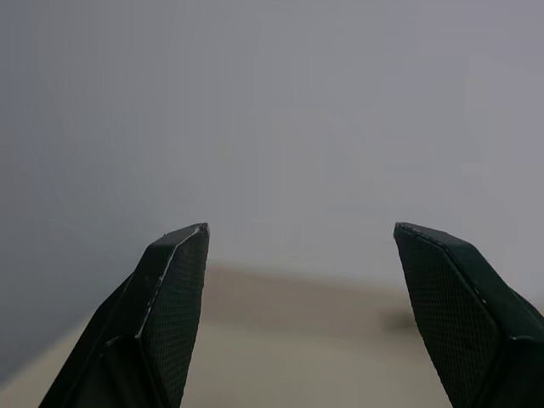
**Let me know the depth of pixel column 160, row 325. [cm] Return JSON.**
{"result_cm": 6.4}

**Quick one: depth of pixel column 184, row 252 in cm? Return JSON.**
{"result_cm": 8.0}

**Based on this photo, what's the distance between pixel column 439, row 371 and pixel column 482, row 276 in cm? Return JSON.**
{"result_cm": 2.7}

**Guess how far pixel column 436, row 255 is from the lens. [cm] Return JSON.**
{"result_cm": 7.6}

**Calculate the distance from pixel column 160, row 325 to pixel column 184, row 252. [cm] Return JSON.**
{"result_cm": 2.0}

